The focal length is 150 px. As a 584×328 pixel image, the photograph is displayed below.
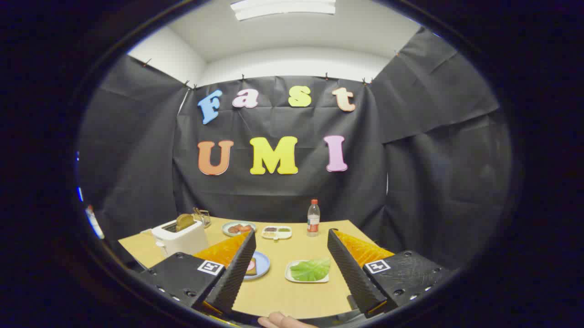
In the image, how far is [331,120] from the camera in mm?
1065

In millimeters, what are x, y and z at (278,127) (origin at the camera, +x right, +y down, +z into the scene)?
(-133, -340, 1066)

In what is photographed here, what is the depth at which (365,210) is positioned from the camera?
39.87 inches

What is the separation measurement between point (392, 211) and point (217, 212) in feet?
4.384

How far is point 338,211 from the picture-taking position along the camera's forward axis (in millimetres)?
1047

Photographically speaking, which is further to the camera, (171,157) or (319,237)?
(171,157)

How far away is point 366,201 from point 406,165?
0.444 m

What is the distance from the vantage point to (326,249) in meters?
0.550

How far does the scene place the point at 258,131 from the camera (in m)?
1.059

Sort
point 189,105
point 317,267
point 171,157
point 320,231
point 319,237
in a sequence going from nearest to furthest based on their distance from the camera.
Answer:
point 317,267, point 319,237, point 320,231, point 171,157, point 189,105

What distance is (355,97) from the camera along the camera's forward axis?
1.054 m

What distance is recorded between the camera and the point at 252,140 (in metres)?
1.057

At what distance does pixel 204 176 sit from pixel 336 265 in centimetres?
109.2

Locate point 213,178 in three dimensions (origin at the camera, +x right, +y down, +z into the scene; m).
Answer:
(-0.628, 0.098, 0.993)

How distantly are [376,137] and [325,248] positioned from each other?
963 millimetres

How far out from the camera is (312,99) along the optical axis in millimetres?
1075

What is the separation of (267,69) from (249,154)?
0.955 metres

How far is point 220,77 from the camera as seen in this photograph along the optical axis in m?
1.050

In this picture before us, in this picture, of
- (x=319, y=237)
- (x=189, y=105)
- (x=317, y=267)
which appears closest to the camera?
(x=317, y=267)

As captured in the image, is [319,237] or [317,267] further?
[319,237]

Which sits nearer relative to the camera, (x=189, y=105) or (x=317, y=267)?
(x=317, y=267)

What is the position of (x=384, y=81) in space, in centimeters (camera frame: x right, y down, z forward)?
(71.7, -79.8, 82.2)

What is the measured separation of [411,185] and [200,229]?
117.2 centimetres
